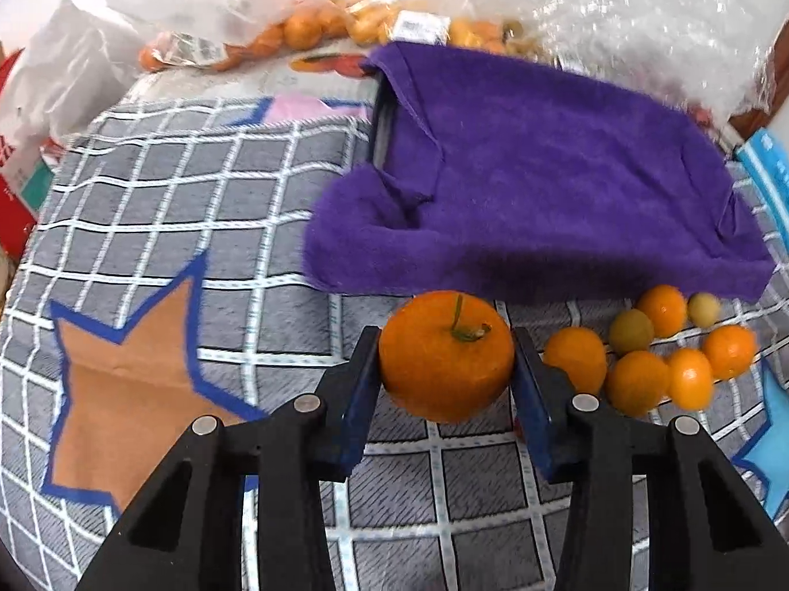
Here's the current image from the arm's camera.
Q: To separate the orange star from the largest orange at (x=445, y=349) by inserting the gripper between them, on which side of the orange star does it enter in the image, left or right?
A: right
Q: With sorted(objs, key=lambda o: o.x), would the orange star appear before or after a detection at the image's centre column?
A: before
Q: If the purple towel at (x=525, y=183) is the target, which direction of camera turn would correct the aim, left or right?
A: right
